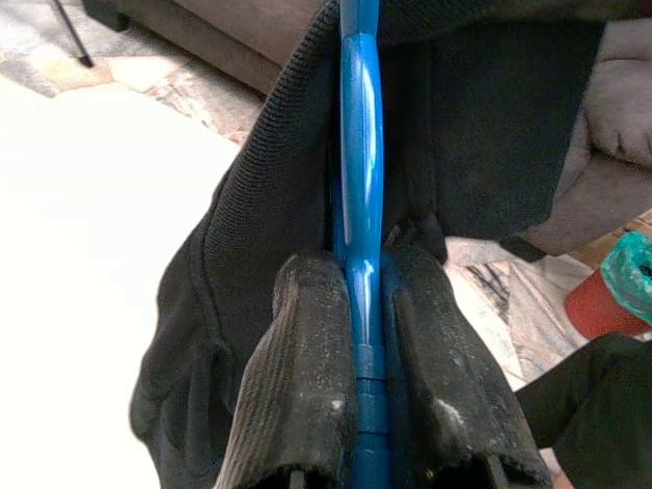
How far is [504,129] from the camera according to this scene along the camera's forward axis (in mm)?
141

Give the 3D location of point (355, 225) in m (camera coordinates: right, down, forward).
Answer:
(0.006, -0.004, 0.089)

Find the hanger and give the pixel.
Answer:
[361, 201]

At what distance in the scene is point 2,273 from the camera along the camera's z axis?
776 millimetres

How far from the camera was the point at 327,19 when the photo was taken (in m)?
0.09

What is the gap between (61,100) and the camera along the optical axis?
104.5cm

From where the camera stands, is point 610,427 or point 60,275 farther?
point 60,275

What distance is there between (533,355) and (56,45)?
1.56 metres

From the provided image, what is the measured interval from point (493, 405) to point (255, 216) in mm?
77

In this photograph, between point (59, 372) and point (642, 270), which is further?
point (642, 270)

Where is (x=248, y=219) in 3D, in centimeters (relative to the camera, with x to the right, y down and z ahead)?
(-2.1, -0.7, 11.6)

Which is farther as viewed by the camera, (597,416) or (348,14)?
(597,416)

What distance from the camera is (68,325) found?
0.76m

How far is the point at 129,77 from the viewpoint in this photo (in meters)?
1.18

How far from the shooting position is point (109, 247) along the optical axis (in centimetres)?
87.6

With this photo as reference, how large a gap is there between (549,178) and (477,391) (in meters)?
0.12

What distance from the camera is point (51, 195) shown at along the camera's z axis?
0.90 metres

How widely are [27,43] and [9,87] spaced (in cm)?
19.2
